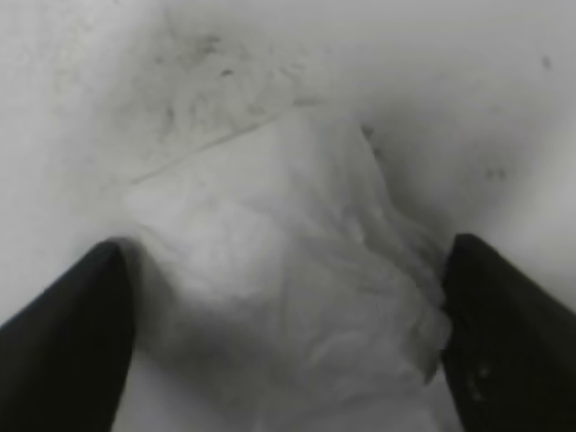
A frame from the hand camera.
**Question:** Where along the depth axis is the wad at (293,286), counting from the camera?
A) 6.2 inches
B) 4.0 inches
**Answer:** B

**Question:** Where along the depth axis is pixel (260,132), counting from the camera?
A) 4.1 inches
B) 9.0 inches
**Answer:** A

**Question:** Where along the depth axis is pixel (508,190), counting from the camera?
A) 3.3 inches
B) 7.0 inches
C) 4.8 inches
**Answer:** C

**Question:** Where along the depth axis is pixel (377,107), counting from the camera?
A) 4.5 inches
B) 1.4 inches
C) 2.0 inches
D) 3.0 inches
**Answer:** A

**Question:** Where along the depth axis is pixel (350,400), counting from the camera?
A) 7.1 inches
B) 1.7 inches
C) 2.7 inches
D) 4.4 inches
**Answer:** D

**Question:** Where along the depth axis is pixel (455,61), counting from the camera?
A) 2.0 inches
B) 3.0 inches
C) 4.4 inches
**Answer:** C

